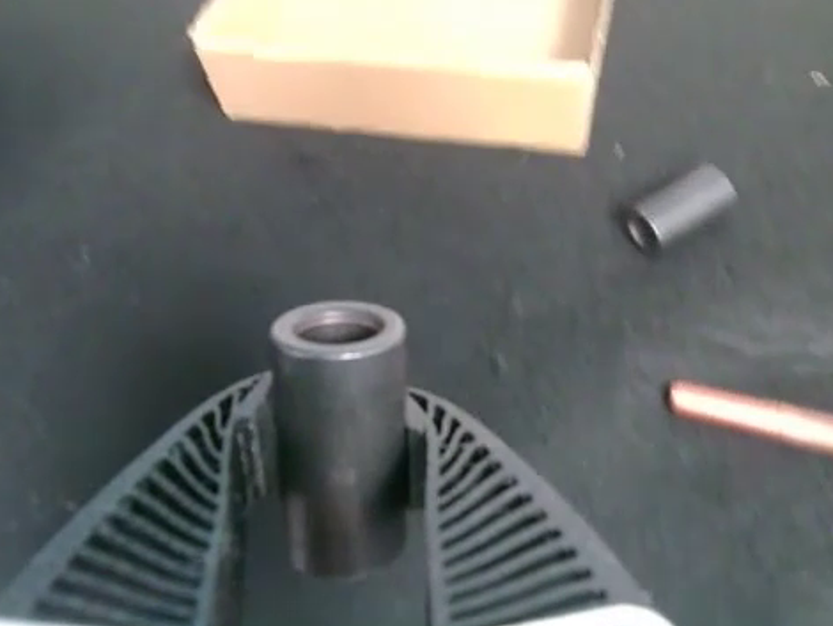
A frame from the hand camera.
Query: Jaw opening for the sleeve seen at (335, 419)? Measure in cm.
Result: 1.9 cm
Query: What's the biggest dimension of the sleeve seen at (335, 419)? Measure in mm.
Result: 41 mm
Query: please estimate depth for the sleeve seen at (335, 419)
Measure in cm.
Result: 11.2 cm
